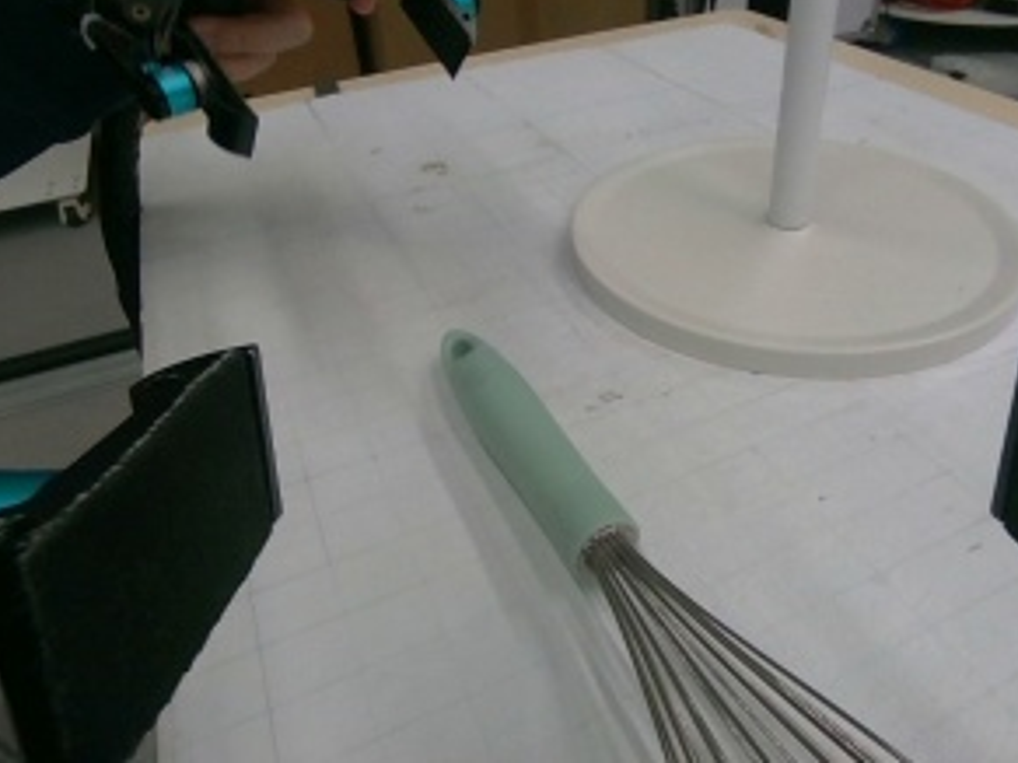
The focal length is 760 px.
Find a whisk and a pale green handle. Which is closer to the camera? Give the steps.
Whisk: pixel (736, 708), depth ≈ 18.7 cm
Pale green handle: pixel (575, 509), depth ≈ 20.9 cm
Depths: 18.7 < 20.9
Closer: whisk
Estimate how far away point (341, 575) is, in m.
0.226
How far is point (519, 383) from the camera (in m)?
0.260
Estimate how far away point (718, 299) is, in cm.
31.3
